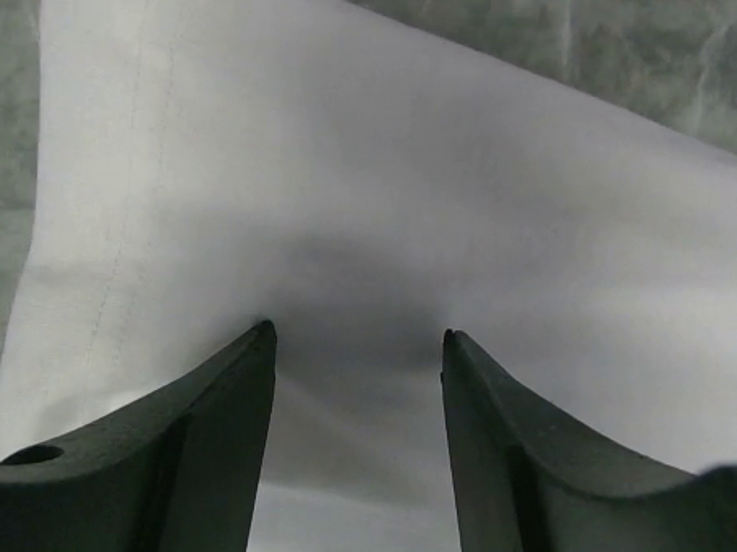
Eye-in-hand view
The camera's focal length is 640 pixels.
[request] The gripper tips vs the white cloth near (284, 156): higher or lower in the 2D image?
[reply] Lower.
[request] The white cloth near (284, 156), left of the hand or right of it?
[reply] Left.
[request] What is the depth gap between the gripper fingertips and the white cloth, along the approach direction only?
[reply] 27 mm.
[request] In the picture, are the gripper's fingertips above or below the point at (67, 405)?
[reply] Above.
